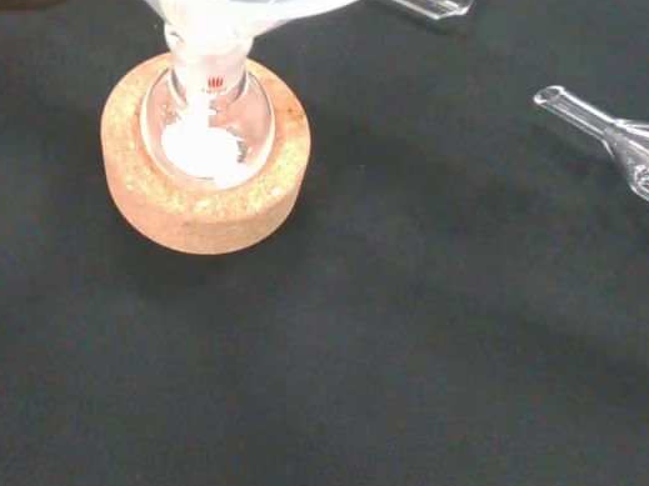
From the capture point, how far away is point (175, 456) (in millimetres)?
263

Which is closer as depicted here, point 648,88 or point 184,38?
point 184,38

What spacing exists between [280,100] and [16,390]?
0.476 ft

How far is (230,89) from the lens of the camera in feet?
0.835

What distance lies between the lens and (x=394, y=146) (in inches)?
13.43

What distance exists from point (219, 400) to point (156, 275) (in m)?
0.054

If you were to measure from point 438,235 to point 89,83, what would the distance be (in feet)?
0.529

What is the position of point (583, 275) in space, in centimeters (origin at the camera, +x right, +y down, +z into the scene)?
(11.0, 1.4, 33.0)

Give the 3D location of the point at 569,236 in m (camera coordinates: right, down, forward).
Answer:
(0.107, -0.003, 0.338)

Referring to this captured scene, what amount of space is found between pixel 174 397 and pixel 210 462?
2.6cm

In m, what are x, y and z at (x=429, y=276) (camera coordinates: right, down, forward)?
(0.043, 0.014, 0.315)

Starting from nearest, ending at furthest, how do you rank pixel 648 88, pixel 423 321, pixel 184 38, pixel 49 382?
pixel 184 38, pixel 49 382, pixel 423 321, pixel 648 88

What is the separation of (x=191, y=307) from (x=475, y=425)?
116 millimetres

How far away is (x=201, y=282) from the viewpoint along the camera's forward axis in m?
0.294

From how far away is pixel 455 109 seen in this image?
358 millimetres

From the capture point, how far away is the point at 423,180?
0.336m

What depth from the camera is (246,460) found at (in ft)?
0.877

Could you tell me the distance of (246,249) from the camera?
30.4 cm

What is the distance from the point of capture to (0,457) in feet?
0.827

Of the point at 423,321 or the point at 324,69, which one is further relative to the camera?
the point at 324,69

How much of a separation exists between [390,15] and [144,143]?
15.5 cm

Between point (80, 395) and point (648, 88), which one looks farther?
point (648, 88)

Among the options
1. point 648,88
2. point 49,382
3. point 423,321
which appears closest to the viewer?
point 49,382
